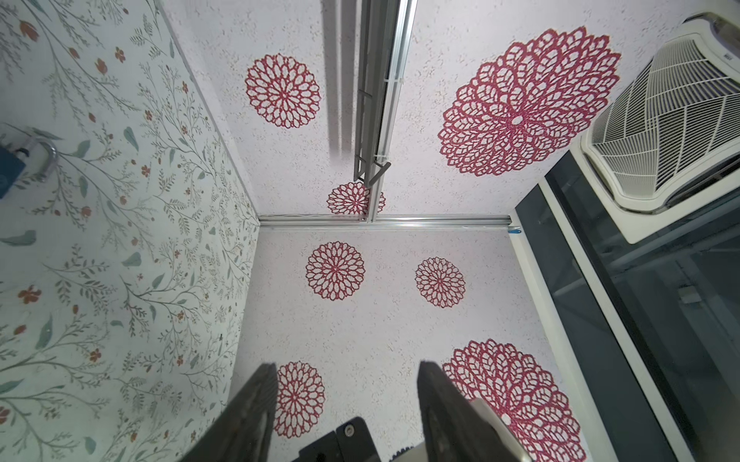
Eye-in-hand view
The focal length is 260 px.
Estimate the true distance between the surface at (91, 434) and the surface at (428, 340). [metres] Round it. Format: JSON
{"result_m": 0.74}
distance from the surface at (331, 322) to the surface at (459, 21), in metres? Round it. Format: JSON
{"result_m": 0.77}
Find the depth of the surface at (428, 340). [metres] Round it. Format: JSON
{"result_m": 0.80}
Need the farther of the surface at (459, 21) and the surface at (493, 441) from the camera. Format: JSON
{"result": "surface at (459, 21)"}
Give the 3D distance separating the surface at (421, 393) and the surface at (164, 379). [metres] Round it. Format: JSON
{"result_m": 0.50}
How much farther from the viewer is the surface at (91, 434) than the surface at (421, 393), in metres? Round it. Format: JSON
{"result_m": 0.21}
